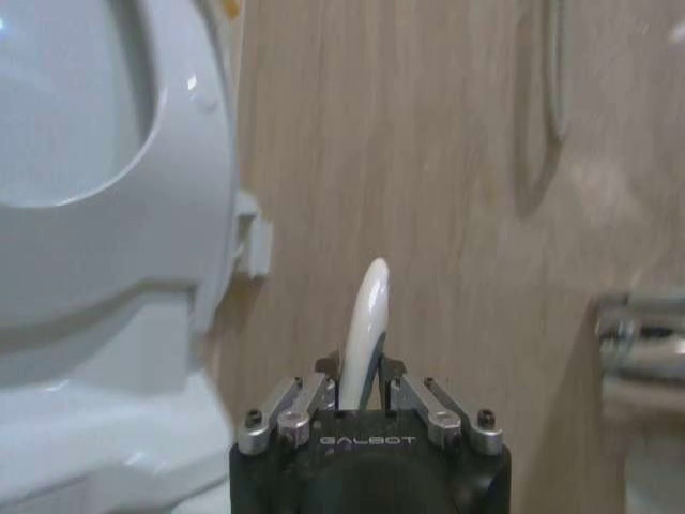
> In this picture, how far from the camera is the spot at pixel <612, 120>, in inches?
approximately 18.2 in
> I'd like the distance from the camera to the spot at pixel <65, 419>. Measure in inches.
approximately 10.6 in
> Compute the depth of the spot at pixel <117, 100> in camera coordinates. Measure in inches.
approximately 13.8 in
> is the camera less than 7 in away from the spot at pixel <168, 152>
no
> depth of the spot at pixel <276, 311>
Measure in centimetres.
approximately 75.8 cm
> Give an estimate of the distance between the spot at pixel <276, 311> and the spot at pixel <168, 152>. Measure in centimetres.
approximately 45.7 cm
